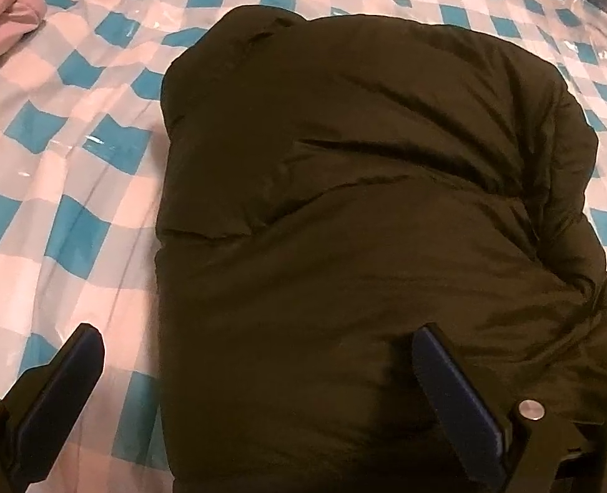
Prompt: I want to know how far the spot at [400, 464] is from the camera. No need to be exact.
Response: About 11 cm

Prompt: Quick one: depth of the spot at [2, 258]? No need to be exact.
Response: About 24 cm

Prompt: How far does the spot at [569, 366] lie from the point of view of this shot? No need to be exact.
Response: About 13 cm

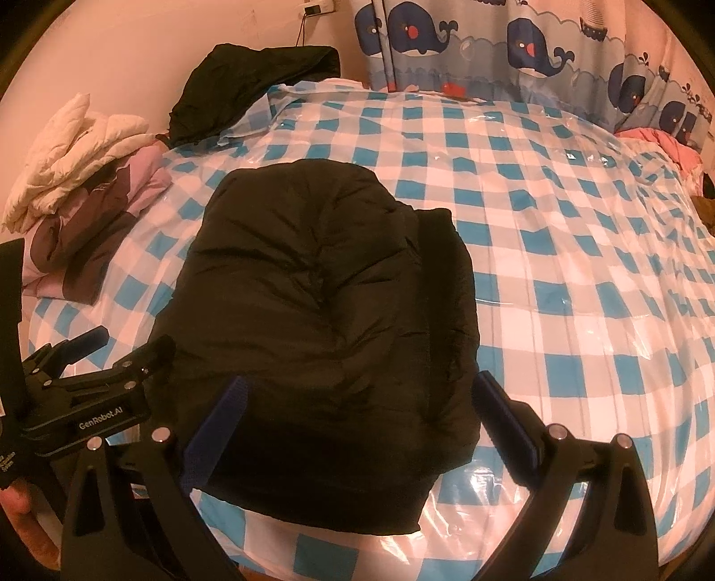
Prompt: I want to know how far the spot at [443, 166] is from the camera. No need to be exact.
Response: About 53 cm

Prompt: Quick one: depth of the spot at [496, 301]? No need to be exact.
Response: About 33 cm

Prompt: How far does the spot at [485, 221] lie from the point of view of this shot? No need to be exact.
Response: About 42 cm

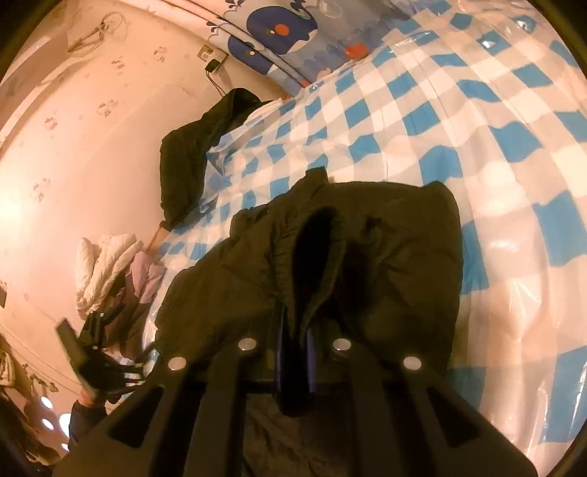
Prompt: I want to know how far the spot at [413, 83] is from the camera. No need to be exact.
Response: About 28 cm

Prompt: Quick one: depth of the spot at [307, 75]? No need to be exact.
Response: About 67 cm

Prompt: How far does the spot at [460, 128] lie from the point of view of this shot? No need to be exact.
Response: About 19 cm

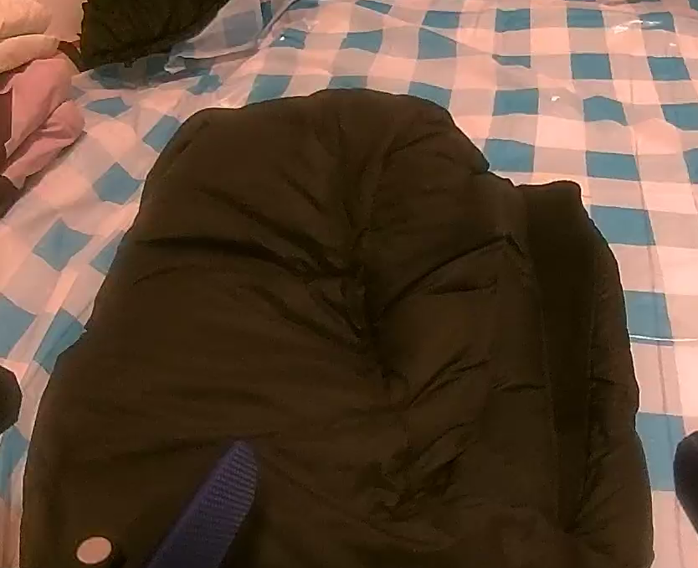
Prompt: I want to know how far the spot at [314, 488] is from the camera. No need to be exact.
Response: About 15 cm

Prompt: Quick one: depth of the spot at [583, 128]? No need to be exact.
Response: About 54 cm

Prompt: How far does the spot at [572, 88] lie from the point of view of this shot? No need to be exact.
Response: About 60 cm

